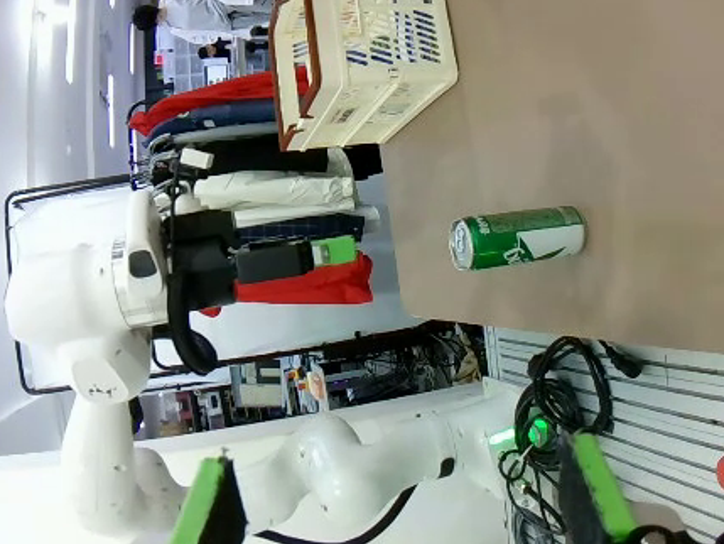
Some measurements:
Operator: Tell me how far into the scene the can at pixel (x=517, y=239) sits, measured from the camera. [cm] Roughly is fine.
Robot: roughly 56 centimetres
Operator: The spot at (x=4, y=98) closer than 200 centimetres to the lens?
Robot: nope
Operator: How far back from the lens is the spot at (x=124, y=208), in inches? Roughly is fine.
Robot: roughly 106 inches
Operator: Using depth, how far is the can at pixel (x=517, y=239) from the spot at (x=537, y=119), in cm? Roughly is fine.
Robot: roughly 17 centimetres
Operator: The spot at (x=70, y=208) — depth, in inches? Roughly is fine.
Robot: roughly 104 inches
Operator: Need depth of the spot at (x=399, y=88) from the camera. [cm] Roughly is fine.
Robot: roughly 84 centimetres
